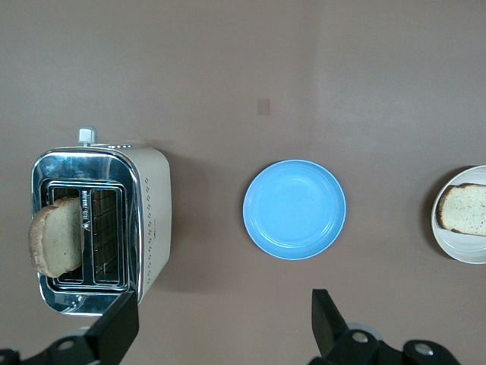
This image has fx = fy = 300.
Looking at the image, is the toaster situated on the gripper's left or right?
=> Left
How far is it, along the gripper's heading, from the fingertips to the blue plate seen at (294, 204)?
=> 0.421 m
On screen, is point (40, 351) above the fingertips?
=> No
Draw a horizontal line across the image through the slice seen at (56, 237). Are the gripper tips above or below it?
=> Below
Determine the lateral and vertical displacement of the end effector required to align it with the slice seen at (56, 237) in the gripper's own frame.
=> Left: 0.242 m, then down: 0.027 m
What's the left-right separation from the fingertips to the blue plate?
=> Right: 0.106 m
